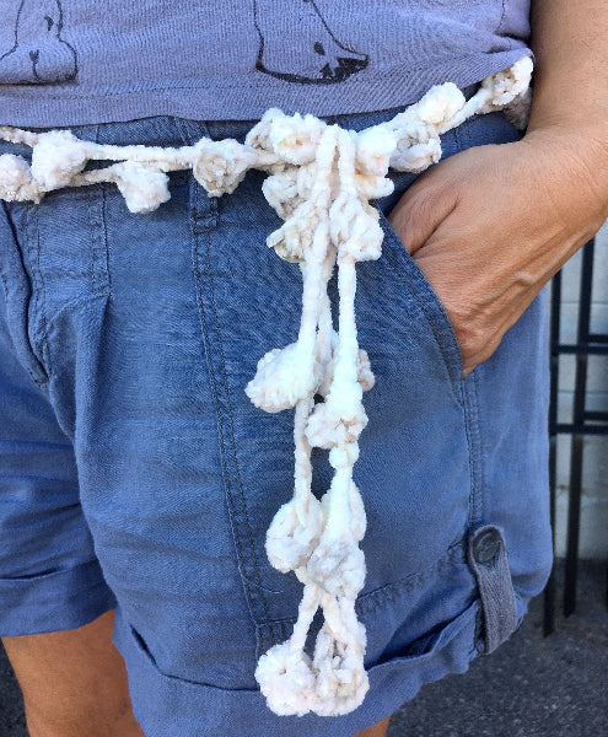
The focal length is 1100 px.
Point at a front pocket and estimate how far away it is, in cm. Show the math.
Location: (423, 297)
Edges: (378, 208), (461, 377)
Size in the image = sqrt((461 - 378)**2 + (377 - 208)**2) = 188 px
Actual size ~ 11.0 cm
Distance = focal length * actual size / size in the image = 1100 * 11.0 / 188 = 64.4 cm
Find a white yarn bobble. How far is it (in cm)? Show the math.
Location: (294, 533)
Edges: (278, 569), (312, 495)
Size in the image = sqrt((312 - 278)**2 + (569 - 495)**2) = 81 px
Actual size ~ 4.6 cm
Distance = focal length * actual size / size in the image = 1100 * 4.6 / 81 = 62.5 cm
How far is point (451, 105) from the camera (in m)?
0.647
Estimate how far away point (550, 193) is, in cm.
66.5
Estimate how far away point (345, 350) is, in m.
0.614
